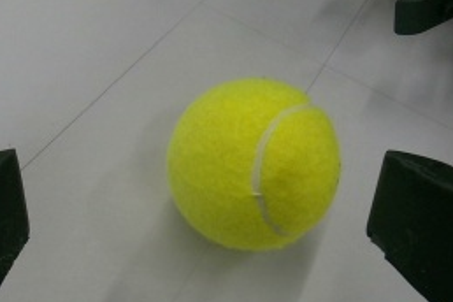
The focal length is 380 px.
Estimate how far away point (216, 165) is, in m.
0.126
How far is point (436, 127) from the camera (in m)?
0.224
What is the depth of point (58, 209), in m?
0.171
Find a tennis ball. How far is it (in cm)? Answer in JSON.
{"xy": [251, 158], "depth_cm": 12.3}
